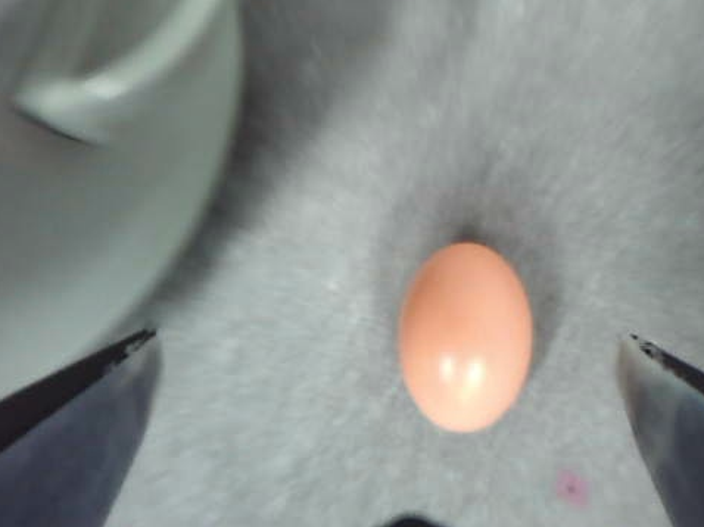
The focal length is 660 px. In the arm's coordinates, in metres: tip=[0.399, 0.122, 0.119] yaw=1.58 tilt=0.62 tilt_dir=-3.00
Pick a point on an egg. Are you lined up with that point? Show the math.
Egg: pixel (466, 321)
Going straight down, the gripper lands at: (422, 359)
Error right in the image ≈ 0.013 m
Error up in the image ≈ 0.012 m
Image right, in the arm's axes = (cos(yaw), sin(yaw)) = (cos(1.58), sin(1.58)) = (-0.009, 1.000)
Image up, in the arm's axes = (-sin(yaw), cos(yaw)) = (-1.000, -0.009)
Move = error right · image right + error up · image up = 0.013 · (-0.009, 1.000) + 0.012 · (-1.000, -0.009) = (-0.012, 0.013) m
Target = tip + move = (0.399, 0.122) + (-0.012, 0.013) = (0.387, 0.135) m
Distance to move = √((-0.012)² + 0.013²) = 0.018 m
Lined up (within 0.02 m)? 0.018 < 0.02, so yes
